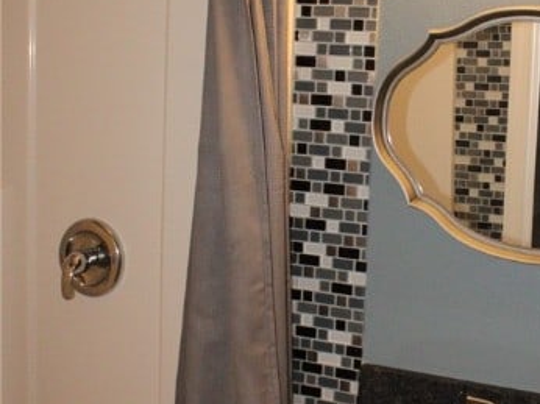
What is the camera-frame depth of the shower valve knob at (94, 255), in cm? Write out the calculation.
Opposite edges: (90, 218), (90, 298)
Physical size across the view ≈ 18.8 cm
Size in the image = 298 - 218 = 80 px
Focal length ≈ 990 px
Distance from the camera = focal length · physical size / size in the image = 990 · 18.8 / 80 = 232.7 cm
